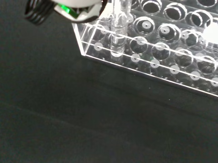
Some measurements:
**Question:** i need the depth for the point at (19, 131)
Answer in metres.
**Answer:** About 0.229 metres

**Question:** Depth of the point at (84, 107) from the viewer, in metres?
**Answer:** About 0.237 metres

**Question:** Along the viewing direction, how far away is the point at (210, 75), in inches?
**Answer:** About 9.6 inches

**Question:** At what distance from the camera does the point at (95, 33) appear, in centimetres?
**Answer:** About 26.0 centimetres

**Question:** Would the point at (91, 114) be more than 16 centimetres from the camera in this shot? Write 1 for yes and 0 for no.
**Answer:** 1

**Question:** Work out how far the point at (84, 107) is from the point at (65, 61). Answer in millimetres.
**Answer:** About 63 millimetres

